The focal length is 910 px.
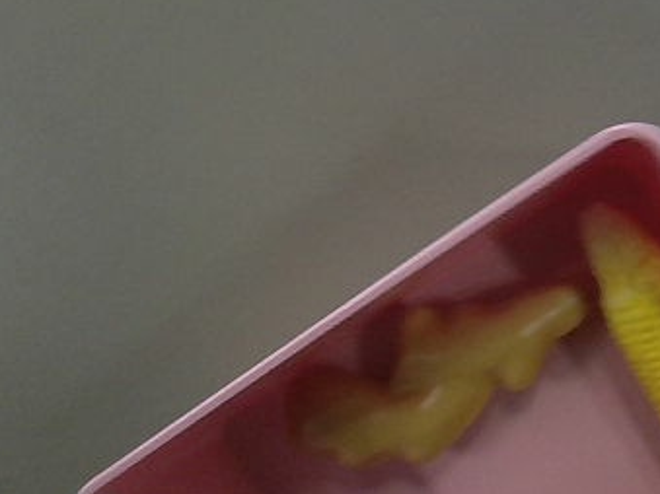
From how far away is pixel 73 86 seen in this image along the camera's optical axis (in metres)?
0.41

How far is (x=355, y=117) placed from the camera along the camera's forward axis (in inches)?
14.71

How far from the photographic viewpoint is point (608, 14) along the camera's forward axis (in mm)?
342

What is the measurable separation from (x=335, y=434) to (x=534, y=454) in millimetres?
82

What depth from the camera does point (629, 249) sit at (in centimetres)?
32.6

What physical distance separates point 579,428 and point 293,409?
0.12 metres

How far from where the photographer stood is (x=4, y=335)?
428 millimetres

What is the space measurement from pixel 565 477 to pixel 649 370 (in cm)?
6.8

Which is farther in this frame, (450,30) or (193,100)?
(193,100)

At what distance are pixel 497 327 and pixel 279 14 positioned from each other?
0.16 m

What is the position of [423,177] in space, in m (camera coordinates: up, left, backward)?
(0.028, -0.038, -0.369)

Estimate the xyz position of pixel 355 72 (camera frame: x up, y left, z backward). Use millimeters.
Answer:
(71, -11, -371)

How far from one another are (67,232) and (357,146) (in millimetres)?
137

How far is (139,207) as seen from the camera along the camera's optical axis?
404 mm

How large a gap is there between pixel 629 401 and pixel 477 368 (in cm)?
6.2

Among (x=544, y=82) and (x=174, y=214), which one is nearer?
(x=544, y=82)

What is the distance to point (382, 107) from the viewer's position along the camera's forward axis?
37.0cm

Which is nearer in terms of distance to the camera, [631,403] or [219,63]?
[631,403]

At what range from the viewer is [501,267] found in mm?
360

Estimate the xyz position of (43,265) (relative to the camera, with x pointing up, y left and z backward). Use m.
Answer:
(-0.008, 0.127, -0.419)

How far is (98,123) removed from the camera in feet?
1.33
